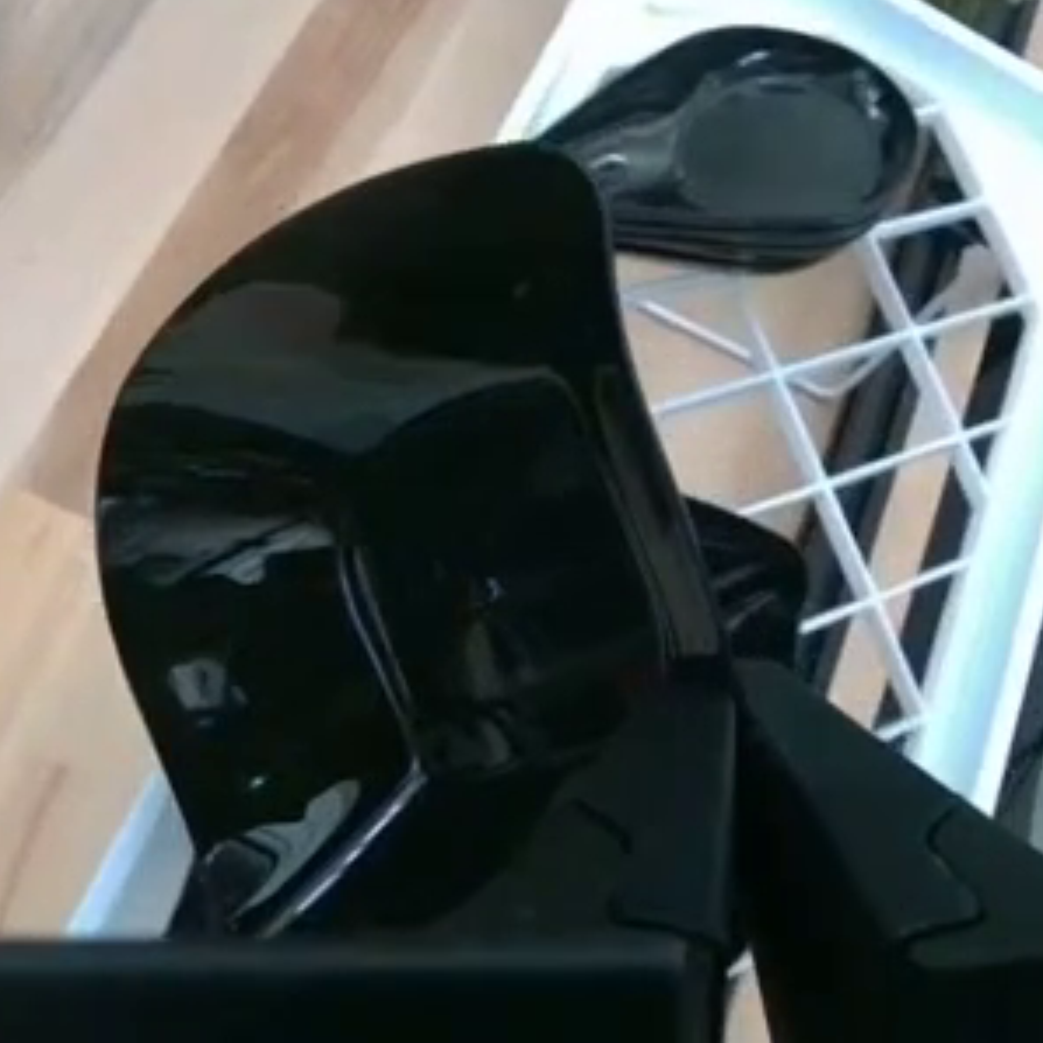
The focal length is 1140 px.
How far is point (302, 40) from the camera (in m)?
0.408
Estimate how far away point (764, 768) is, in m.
0.085
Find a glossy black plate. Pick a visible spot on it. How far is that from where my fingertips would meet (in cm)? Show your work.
Where the fingertips would meet: at (732, 700), depth ≈ 10.9 cm
Glossy black plate: at (747, 141), depth ≈ 23.7 cm
Ahead = object depth − fingertip depth = 23.7 − 10.9 = 12.8 cm
Right of the fingertips ≈ 1.6 cm
Down from the fingertips ≈ -9.5 cm
Total distance = √(ahead² + right² + down²) = √(12.8² + 1.6² + (-9.5)²) = 16.0 cm
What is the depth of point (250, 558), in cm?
13.3
